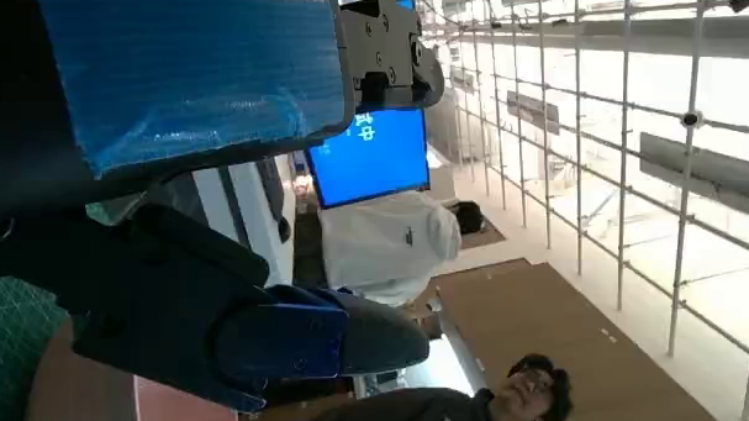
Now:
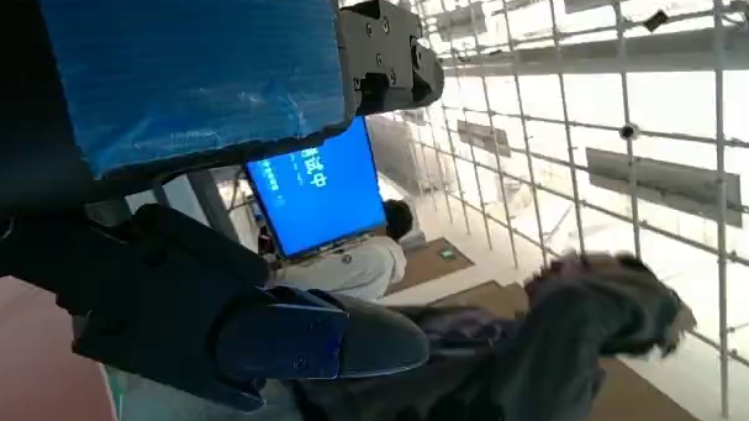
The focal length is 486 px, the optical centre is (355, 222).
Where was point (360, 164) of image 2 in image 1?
[409, 124]
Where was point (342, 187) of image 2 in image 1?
[388, 144]
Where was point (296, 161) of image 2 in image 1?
hidden
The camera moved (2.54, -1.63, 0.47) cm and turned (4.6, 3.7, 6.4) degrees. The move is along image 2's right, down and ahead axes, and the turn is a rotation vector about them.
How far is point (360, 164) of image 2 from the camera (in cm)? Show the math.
In image 1: (409, 124)
Lens distortion: small
Without the rotation = (409, 124) rotated by (-4.6, -3.7, -6.4) degrees = (368, 161)
Shift in x = 368 - 360 = 8 px, too small to triangulate
Depth by eye: about 136.4 cm
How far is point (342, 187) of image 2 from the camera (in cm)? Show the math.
In image 1: (388, 144)
Lens distortion: small
Without the rotation = (388, 144) rotated by (-4.6, -3.7, -6.4) degrees = (350, 182)
Shift in x = 350 - 342 = 8 px, too small to triangulate
Depth by eye: about 137.2 cm
